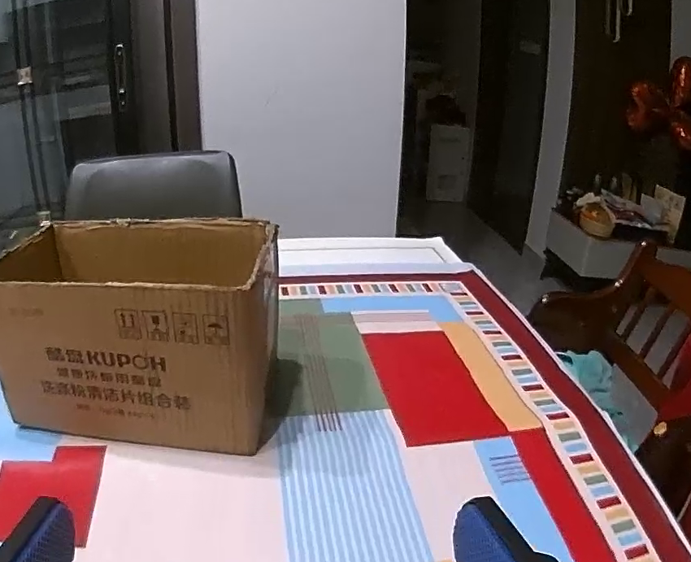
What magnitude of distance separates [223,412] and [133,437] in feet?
0.291

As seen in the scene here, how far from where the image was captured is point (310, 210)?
1.552m

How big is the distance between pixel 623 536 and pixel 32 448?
0.508 metres

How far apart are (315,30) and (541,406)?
1.222m

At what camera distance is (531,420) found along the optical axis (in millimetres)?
447

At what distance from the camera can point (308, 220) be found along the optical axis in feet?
5.133

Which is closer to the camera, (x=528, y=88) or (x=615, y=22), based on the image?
(x=615, y=22)

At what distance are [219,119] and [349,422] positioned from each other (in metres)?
1.180

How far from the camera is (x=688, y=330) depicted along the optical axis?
26.28 inches

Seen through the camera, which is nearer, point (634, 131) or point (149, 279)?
point (149, 279)

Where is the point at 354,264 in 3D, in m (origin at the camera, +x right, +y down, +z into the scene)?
(0.013, -0.024, 0.756)

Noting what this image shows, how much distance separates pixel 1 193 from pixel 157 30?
0.791 m

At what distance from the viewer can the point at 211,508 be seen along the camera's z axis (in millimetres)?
329

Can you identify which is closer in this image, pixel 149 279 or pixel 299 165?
pixel 149 279

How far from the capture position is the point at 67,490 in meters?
0.323

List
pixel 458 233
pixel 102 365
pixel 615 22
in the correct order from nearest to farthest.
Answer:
pixel 102 365 → pixel 615 22 → pixel 458 233

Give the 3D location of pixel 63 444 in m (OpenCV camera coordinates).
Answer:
(-0.243, 0.138, 0.368)

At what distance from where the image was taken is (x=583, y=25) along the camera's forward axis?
209.1 centimetres

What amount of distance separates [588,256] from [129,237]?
7.184ft

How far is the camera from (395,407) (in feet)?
1.488

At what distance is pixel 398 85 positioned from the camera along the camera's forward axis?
4.676 ft

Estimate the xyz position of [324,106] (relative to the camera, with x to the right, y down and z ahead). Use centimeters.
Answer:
(-4.7, -51.4, 142.0)

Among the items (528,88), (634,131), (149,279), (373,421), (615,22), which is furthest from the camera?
(528,88)
